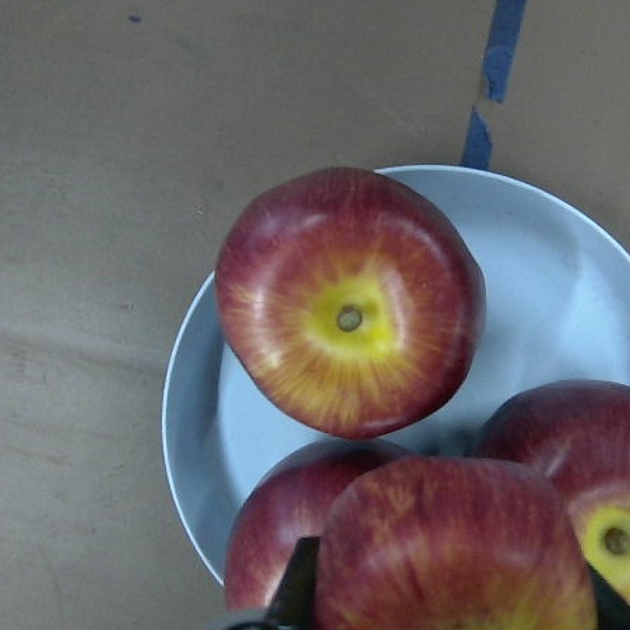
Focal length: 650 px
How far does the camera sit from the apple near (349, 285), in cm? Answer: Maybe 16.4 centimeters.
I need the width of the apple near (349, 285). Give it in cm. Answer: Best guess: 6.7 centimeters.
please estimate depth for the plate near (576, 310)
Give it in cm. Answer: About 22.8 centimeters.
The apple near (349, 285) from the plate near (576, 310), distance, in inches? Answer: Just about 3.9 inches.
